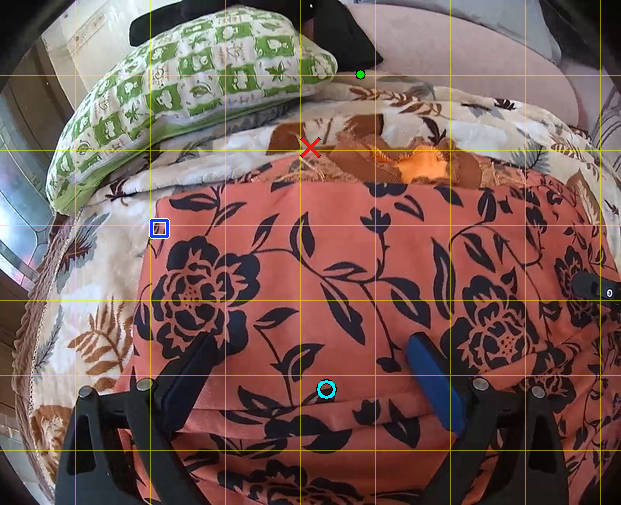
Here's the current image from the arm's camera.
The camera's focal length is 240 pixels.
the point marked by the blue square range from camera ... 5.7 inches.
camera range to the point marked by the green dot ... 11.2 inches.
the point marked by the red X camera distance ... 8.7 inches.
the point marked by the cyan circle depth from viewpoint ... 3.9 inches.
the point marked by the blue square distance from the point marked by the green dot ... 14.5 inches.
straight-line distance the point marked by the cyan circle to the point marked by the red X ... 8.5 inches.
